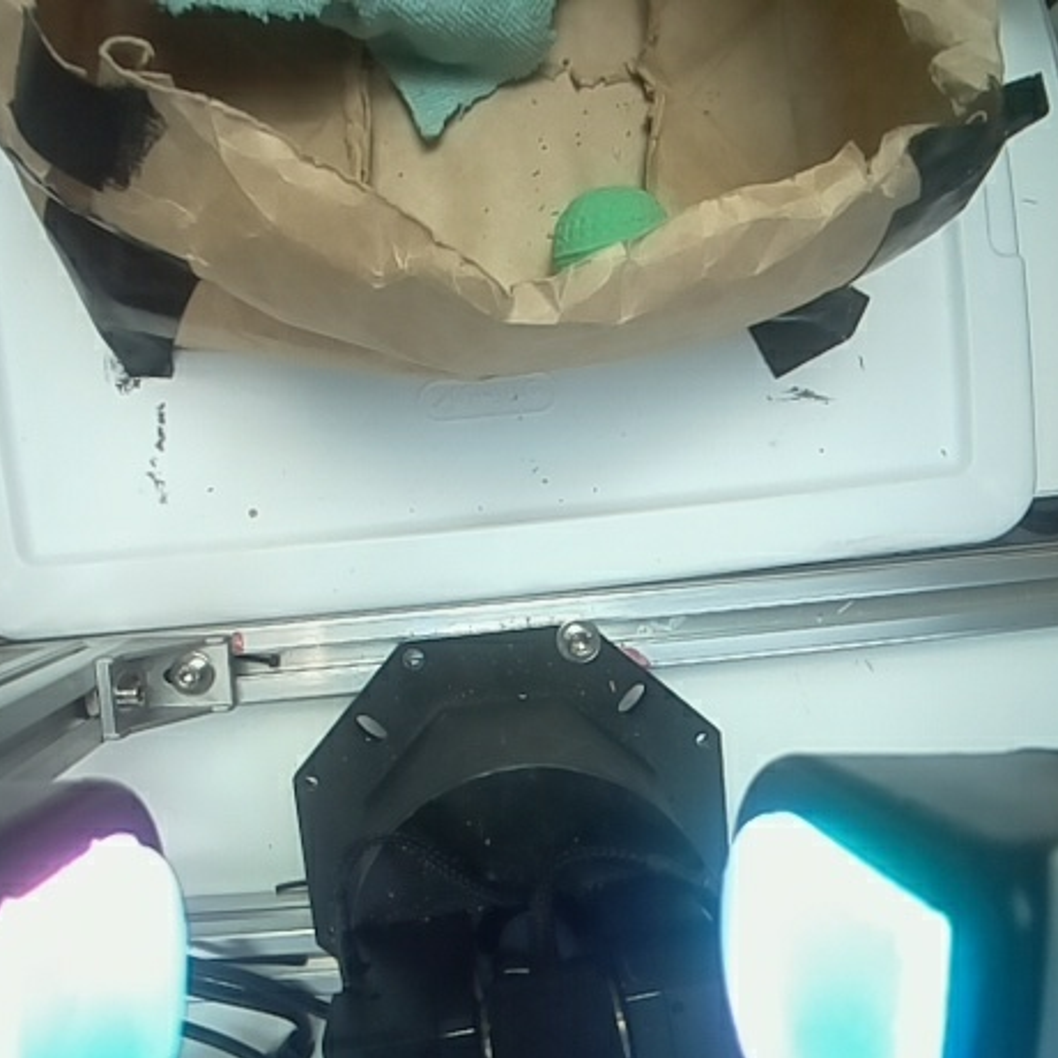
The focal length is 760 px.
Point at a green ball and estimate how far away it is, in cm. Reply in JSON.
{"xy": [608, 217], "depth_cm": 25.0}
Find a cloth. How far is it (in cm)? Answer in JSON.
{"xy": [449, 51], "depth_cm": 25.6}
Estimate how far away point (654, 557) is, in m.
0.289
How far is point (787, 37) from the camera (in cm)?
26.3
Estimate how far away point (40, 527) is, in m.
0.303
